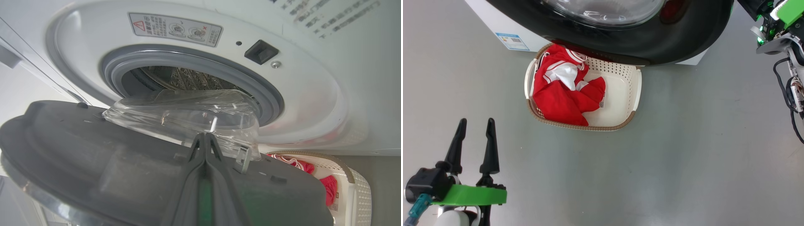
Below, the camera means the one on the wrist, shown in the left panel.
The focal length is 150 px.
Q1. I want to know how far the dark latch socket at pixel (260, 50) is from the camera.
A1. 13.1 cm

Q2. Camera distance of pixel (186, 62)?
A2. 16.6 cm

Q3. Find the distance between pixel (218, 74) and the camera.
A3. 17.3 cm

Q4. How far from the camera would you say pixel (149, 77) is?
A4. 37.9 cm

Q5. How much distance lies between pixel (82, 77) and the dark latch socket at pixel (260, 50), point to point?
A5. 30.8 cm

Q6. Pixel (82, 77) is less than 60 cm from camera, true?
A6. yes

